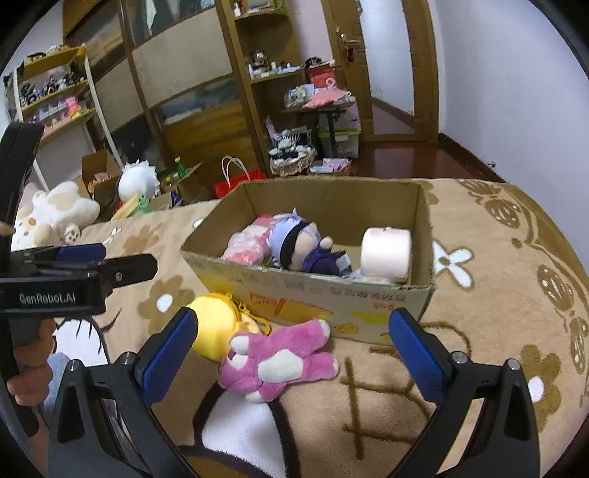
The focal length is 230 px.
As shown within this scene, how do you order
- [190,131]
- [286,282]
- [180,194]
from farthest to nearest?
1. [190,131]
2. [180,194]
3. [286,282]

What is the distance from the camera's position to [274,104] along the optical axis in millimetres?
1305

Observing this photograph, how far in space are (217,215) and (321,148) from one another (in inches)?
55.46

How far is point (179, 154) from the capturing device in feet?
4.63

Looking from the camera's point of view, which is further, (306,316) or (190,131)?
(190,131)

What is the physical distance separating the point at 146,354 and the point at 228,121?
1.50 metres

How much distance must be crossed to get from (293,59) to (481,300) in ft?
5.14

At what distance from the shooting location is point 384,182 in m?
0.23

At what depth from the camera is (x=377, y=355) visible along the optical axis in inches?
8.01

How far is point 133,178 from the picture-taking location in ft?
2.83

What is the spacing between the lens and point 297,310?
0.21m

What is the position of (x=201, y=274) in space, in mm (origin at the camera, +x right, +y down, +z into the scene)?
(-102, 33, 236)

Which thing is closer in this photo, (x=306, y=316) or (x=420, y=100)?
(x=306, y=316)

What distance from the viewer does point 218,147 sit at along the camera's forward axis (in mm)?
1385

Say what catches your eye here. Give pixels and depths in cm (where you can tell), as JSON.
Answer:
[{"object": "tan flower-patterned blanket", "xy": [479, 312], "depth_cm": 19.4}, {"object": "cardboard box", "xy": [312, 294], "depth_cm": 17.9}, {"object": "tan plush blanket", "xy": [490, 294]}, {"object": "pink plush", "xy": [280, 359], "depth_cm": 19.0}]

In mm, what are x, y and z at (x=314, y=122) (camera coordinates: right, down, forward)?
(141, -842, 1411)

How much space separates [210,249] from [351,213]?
18.3cm

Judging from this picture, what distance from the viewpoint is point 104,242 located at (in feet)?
1.72
